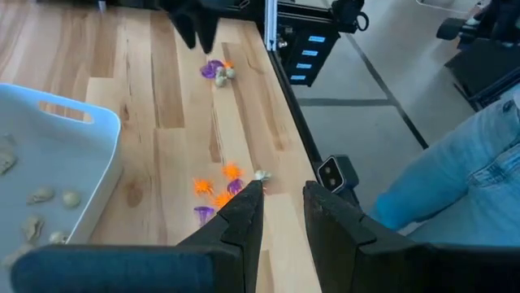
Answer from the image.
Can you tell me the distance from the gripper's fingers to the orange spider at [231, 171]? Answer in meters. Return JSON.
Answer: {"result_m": 0.264}
